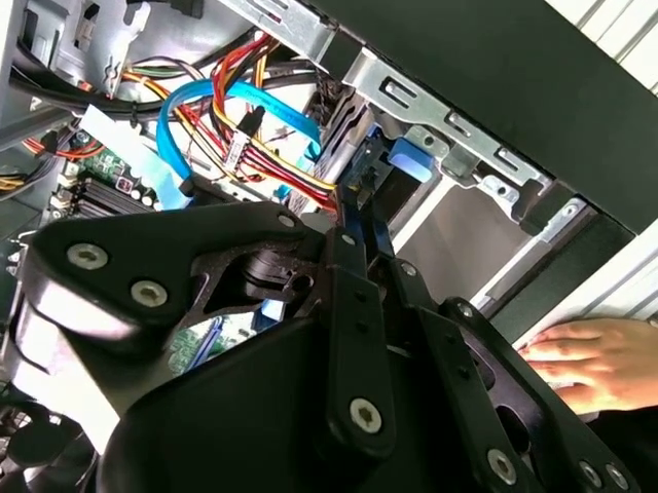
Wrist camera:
point (652, 330)/the blue carrier seen at (407, 163) farther from lens: point (652, 330)
depth of point (305, 239): 12 centimetres
camera range to point (626, 367): 39 centimetres
farther target (point (393, 205), point (487, 137)): point (393, 205)
point (563, 118) depth: 13 centimetres
depth reading for point (135, 182): 31 centimetres
